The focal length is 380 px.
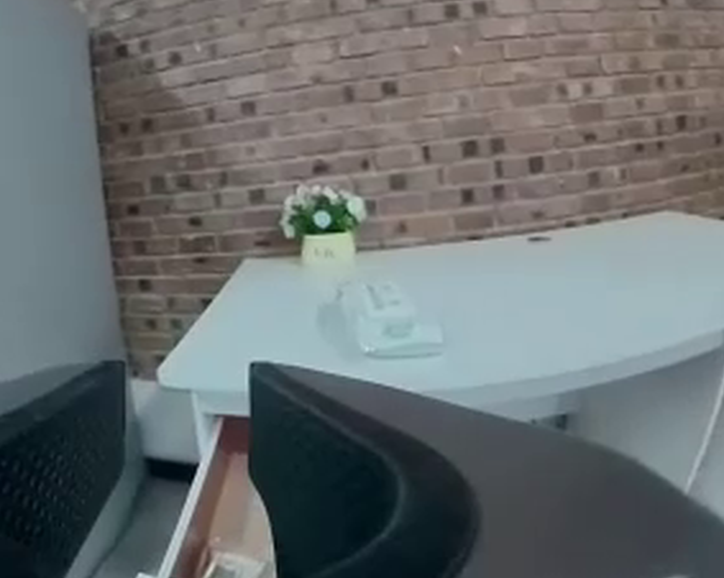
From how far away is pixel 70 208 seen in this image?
683mm

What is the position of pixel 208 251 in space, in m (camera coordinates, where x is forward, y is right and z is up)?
(0.979, -0.397, 0.086)

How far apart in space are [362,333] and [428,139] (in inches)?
25.18

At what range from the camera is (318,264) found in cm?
88.4

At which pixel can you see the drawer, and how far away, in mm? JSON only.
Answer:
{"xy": [203, 517], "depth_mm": 488}

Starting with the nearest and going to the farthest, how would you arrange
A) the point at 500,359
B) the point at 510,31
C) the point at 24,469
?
1. the point at 24,469
2. the point at 500,359
3. the point at 510,31

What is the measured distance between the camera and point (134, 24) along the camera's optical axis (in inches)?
29.00

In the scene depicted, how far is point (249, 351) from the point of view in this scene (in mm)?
535

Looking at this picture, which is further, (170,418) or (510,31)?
(170,418)

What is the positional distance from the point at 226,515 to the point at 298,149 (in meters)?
0.776

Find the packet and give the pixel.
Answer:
[236,569]

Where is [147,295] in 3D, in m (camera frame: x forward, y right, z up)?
(1.001, -0.591, -0.045)

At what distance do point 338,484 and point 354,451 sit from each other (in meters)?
0.011

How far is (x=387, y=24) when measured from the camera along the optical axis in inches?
33.27

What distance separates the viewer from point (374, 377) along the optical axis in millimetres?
479

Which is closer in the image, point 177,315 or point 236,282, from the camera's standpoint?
point 236,282

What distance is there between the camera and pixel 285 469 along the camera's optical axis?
0.353ft

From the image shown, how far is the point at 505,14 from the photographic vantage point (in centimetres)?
87.6

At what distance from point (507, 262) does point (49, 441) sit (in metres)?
0.869
